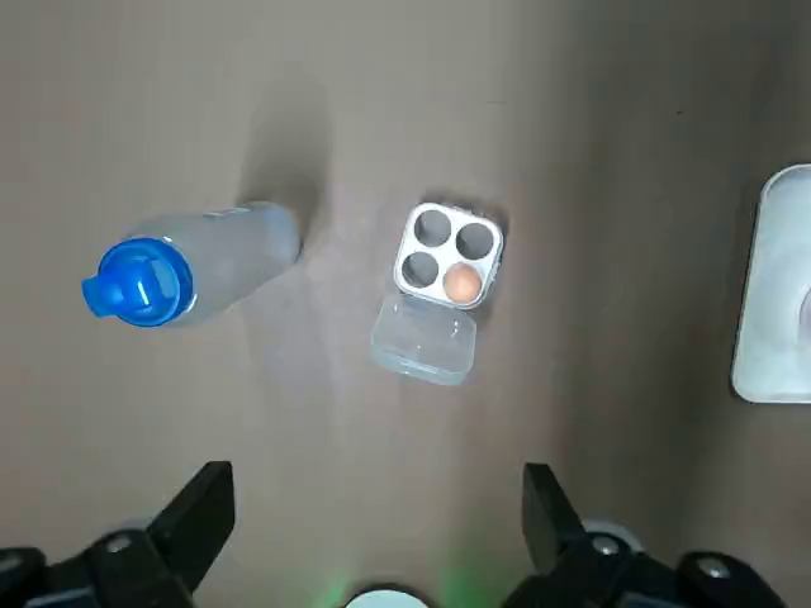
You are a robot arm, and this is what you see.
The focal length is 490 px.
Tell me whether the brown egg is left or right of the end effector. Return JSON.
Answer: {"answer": "right"}
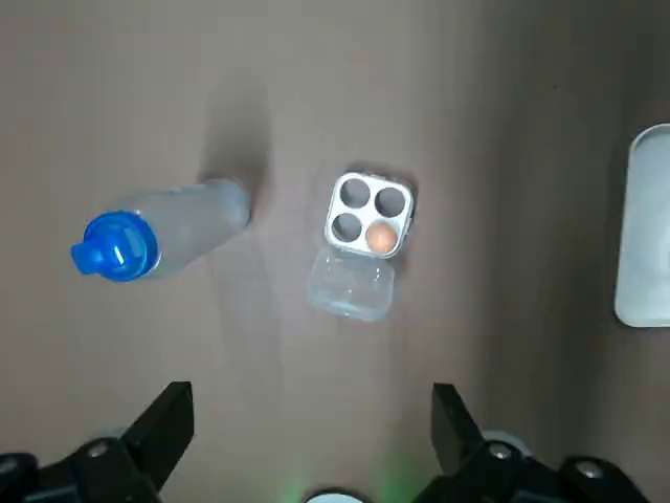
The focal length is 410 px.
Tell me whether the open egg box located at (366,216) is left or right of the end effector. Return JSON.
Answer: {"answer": "right"}
